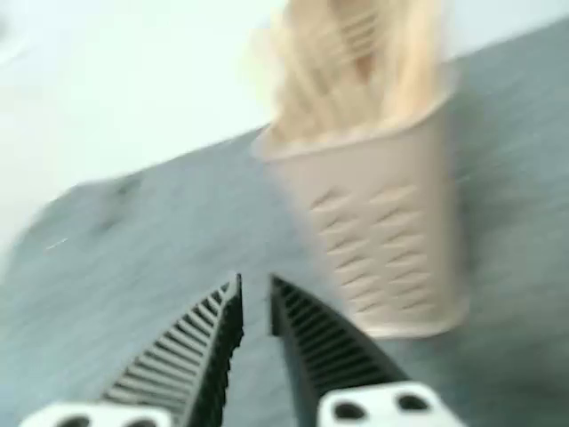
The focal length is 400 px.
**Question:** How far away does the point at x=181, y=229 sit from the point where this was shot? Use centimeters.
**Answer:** 33.0 cm.

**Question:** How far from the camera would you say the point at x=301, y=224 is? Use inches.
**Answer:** 11.7 in.

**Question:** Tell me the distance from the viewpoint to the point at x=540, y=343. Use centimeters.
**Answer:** 20.4 cm.

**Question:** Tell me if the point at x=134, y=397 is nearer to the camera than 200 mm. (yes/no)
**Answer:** Yes.

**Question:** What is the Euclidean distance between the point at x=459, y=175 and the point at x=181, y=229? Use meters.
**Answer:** 0.212 m.

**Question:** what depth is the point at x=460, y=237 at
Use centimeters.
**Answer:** 25.0 cm.

